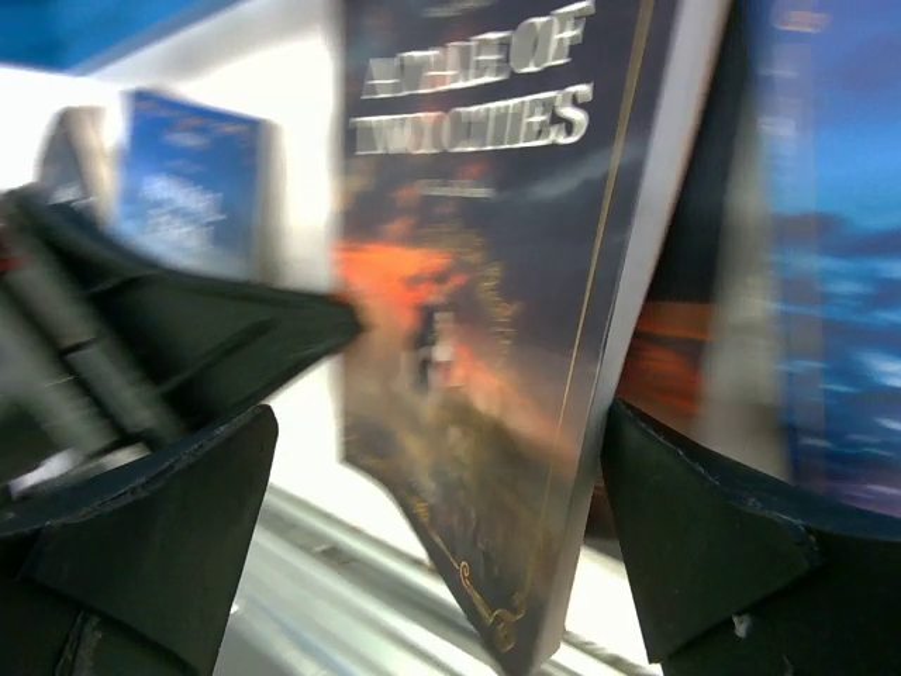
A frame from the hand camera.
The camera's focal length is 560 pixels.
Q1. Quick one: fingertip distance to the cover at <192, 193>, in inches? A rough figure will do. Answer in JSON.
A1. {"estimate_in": 9}

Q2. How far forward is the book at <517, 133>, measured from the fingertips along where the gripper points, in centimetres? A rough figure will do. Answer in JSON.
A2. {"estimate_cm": 6}

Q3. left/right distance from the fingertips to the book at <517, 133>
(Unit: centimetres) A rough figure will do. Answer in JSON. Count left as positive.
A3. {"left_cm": -2}

